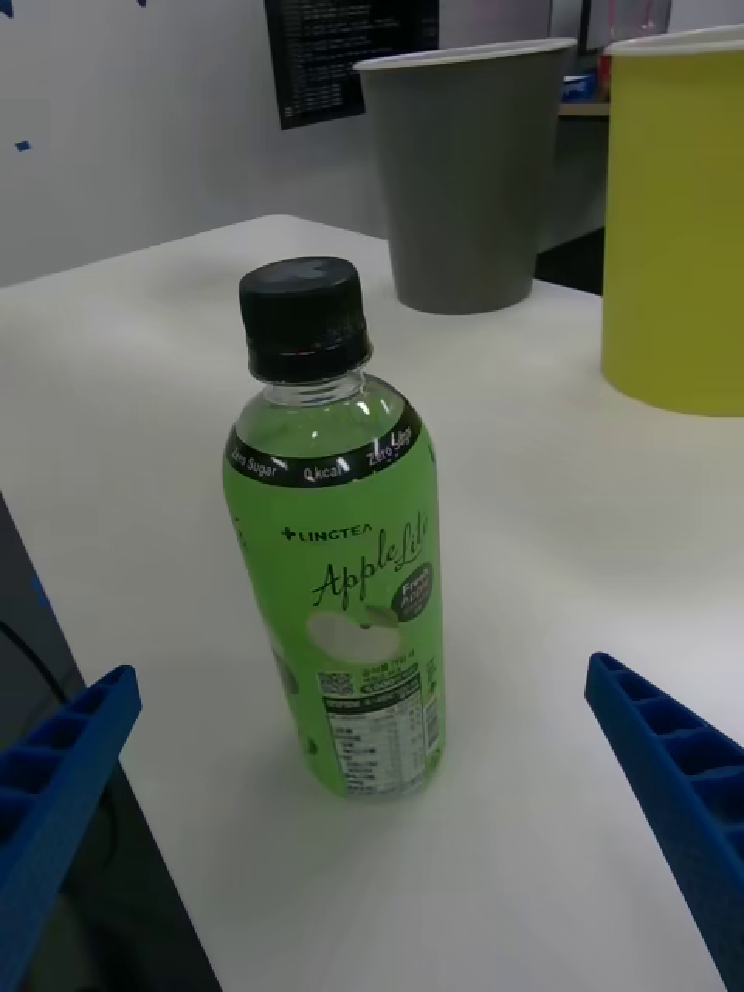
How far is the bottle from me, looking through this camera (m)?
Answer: ~0.160 meters
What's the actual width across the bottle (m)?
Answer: ~0.058 meters
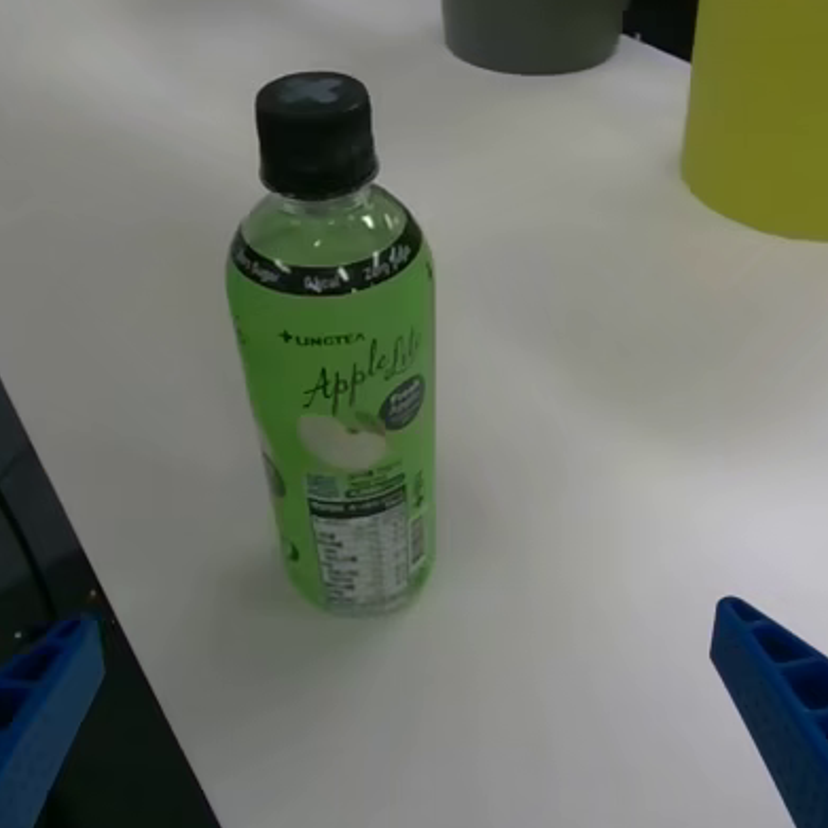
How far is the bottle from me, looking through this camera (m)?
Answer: ~0.247 meters
